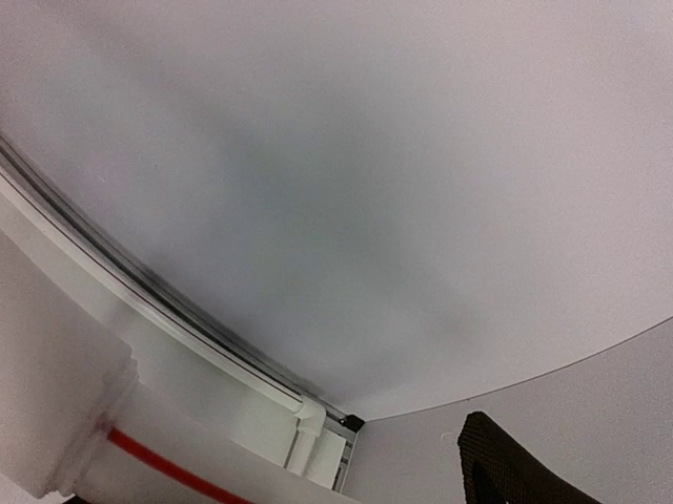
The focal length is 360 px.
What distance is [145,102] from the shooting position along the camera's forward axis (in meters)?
0.289

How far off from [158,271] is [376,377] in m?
0.327

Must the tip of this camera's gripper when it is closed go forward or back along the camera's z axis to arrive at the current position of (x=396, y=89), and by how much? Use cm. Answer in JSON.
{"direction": "forward", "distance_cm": 13.3}

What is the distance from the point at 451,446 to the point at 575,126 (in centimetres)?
39.6

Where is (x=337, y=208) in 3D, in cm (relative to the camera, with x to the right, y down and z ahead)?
(0.7, -3.8, 30.6)

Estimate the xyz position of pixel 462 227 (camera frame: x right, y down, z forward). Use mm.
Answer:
(109, -21, 281)

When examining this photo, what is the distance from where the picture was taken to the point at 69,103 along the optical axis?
31.2 cm

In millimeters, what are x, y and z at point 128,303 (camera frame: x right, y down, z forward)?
(-257, 65, 415)

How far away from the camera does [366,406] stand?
52.9cm

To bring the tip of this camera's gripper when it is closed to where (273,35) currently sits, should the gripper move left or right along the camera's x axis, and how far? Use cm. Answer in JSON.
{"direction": "left", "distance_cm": 4.1}

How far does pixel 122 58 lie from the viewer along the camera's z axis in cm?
26.3

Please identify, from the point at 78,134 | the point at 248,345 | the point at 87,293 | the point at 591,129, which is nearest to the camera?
the point at 591,129

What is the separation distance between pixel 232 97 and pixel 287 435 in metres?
0.438

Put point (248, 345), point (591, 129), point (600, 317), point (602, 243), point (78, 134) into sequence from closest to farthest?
1. point (591, 129)
2. point (602, 243)
3. point (600, 317)
4. point (78, 134)
5. point (248, 345)

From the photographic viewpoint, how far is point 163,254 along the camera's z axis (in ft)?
1.393

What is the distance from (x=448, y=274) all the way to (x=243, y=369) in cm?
31.2

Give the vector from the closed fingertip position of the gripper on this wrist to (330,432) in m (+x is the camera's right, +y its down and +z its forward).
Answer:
(0.001, 0.229, 0.427)

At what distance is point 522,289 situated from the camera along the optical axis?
30.1 centimetres

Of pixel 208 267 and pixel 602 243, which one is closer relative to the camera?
pixel 602 243

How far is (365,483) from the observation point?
0.465m

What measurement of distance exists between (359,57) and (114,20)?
22.7 centimetres

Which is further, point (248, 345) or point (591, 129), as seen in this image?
point (248, 345)

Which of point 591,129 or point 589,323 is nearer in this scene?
point 591,129

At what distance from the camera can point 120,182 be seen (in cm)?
36.7

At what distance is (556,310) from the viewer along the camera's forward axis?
304mm

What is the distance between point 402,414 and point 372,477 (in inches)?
4.30

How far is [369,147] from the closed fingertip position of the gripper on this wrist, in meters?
0.214
